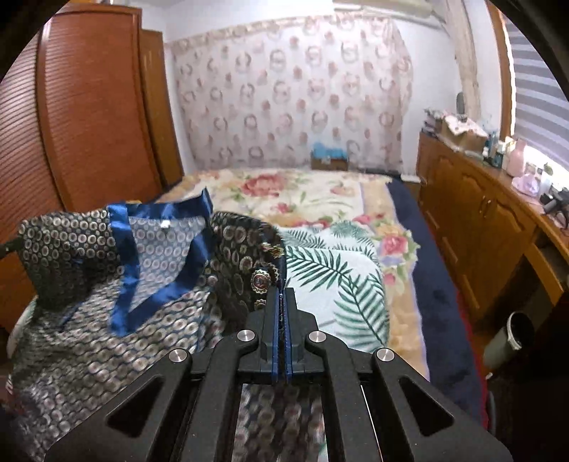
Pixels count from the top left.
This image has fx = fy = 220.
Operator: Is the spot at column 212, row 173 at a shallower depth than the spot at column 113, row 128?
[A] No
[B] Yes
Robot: A
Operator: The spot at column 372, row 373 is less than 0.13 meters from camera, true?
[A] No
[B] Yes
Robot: B
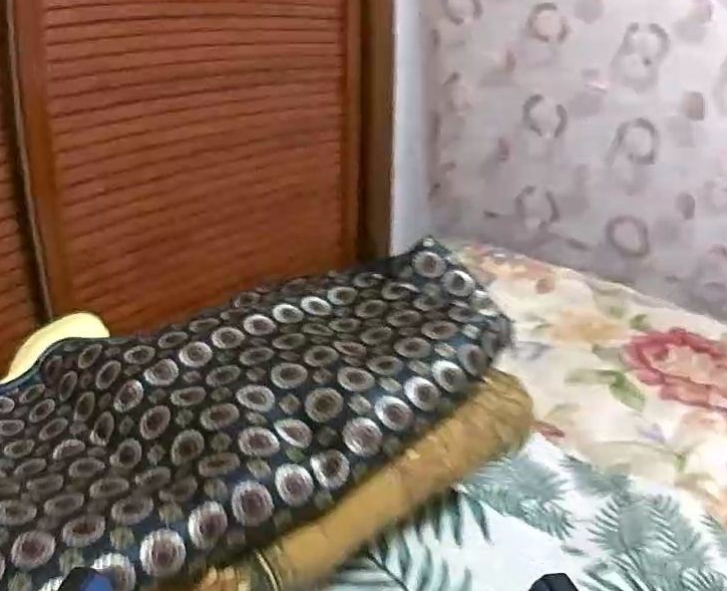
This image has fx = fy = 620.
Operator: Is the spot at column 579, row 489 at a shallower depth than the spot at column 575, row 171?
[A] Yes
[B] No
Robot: A
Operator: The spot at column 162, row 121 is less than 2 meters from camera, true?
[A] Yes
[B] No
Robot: A
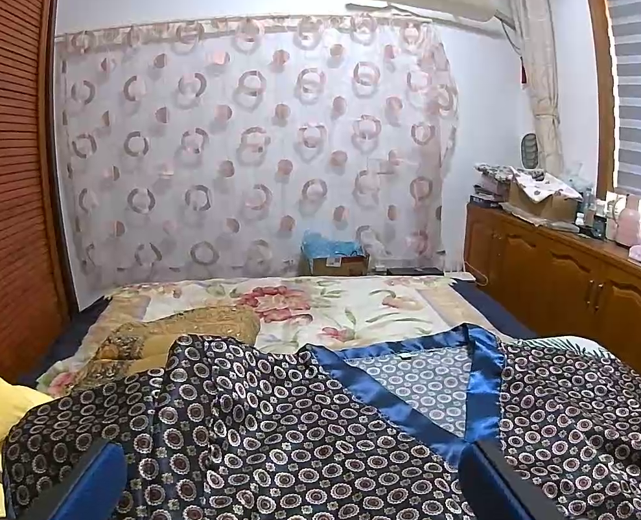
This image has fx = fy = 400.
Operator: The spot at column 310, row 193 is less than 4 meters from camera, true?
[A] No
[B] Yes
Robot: B
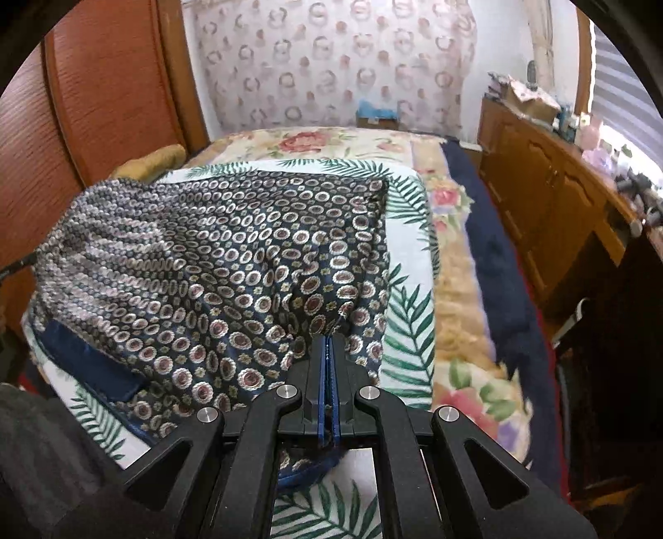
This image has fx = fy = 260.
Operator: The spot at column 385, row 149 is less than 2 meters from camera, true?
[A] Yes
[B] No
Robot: A
